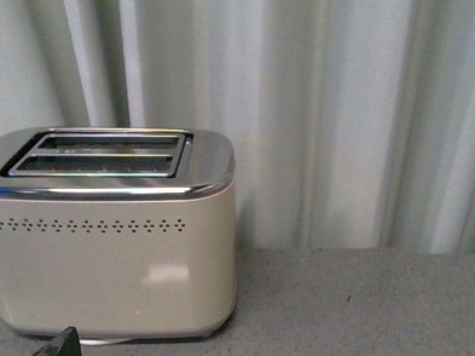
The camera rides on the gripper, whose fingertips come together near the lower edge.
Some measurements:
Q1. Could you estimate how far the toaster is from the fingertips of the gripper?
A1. 13.5 inches

